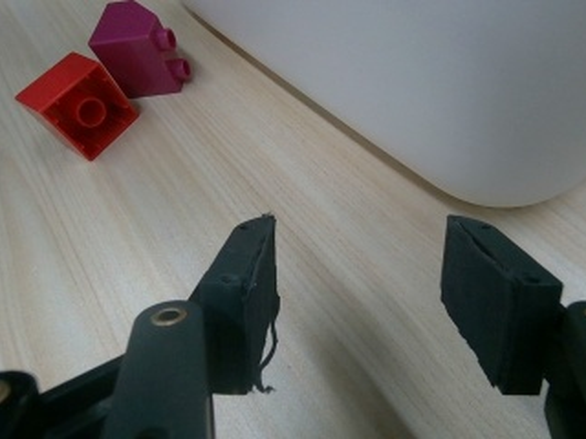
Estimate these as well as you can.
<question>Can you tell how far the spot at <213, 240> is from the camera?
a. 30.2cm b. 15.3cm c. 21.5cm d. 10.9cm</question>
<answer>b.</answer>
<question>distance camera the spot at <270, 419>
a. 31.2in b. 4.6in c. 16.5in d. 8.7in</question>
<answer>b.</answer>
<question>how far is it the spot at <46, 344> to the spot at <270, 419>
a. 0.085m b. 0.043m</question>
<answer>a.</answer>
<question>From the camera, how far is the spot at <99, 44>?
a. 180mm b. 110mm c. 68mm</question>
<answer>a.</answer>
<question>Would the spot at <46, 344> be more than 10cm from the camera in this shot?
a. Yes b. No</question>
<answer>a.</answer>
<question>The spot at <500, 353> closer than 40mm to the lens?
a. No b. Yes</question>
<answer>a.</answer>
